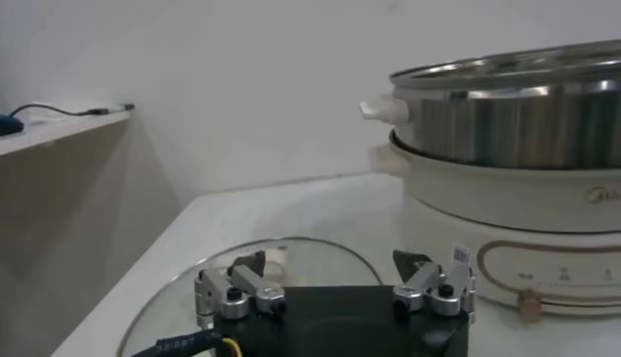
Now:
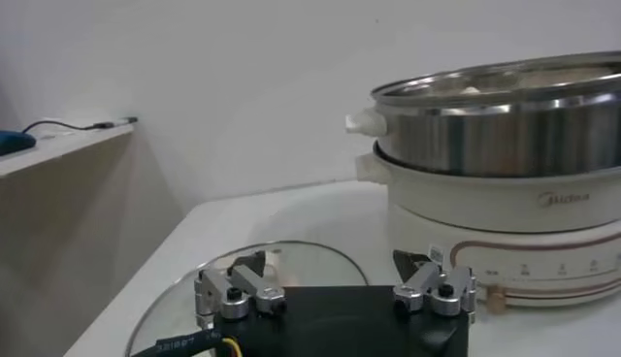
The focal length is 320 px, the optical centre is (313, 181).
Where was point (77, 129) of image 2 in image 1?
[69, 115]
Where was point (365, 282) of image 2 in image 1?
[378, 282]
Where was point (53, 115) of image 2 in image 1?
[44, 100]
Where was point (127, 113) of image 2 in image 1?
[122, 100]
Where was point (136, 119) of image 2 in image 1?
[133, 106]
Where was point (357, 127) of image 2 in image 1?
[375, 113]
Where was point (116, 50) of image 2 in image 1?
[113, 32]
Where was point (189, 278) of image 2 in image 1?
[188, 277]
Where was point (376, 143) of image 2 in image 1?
[393, 132]
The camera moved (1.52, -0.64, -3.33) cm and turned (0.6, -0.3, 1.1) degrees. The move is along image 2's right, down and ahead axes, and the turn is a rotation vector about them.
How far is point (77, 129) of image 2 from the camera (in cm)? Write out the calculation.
In image 1: (69, 115)
Lens distortion: small
Corrected for the turn = (69, 115) rotated by (-0.6, 0.3, -1.1) degrees = (71, 123)
Disparity in x = 71 - 77 = -6 px, too small to triangulate
Estimated depth ≈ 64.4 cm
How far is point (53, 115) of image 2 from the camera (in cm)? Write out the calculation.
In image 1: (44, 100)
Lens distortion: small
Corrected for the turn = (44, 100) rotated by (-0.6, 0.3, -1.1) degrees = (46, 109)
Disparity in x = 46 - 53 = -7 px, too small to triangulate
Estimated depth ≈ 71.0 cm
